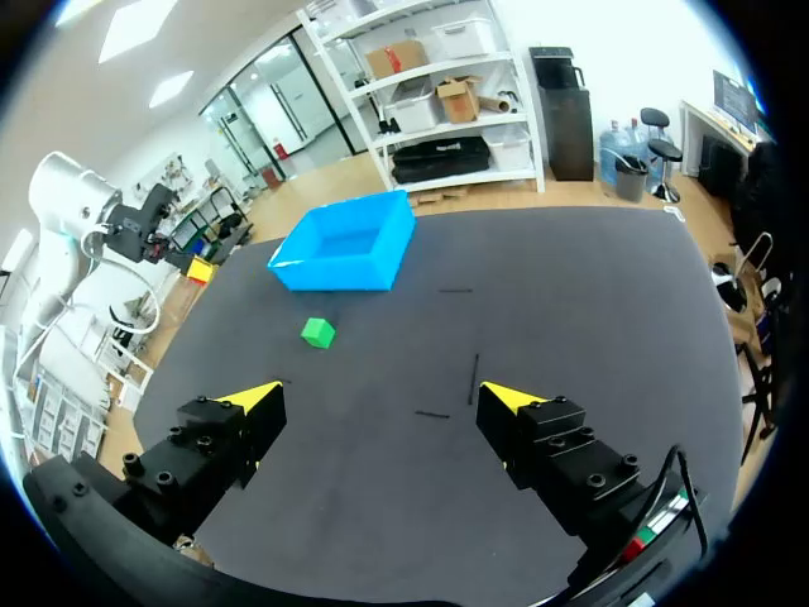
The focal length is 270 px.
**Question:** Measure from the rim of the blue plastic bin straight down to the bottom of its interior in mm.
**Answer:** 72 millimeters

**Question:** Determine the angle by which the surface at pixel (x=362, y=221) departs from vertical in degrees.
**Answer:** 5°

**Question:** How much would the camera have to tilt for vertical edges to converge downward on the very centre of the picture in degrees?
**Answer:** 44°

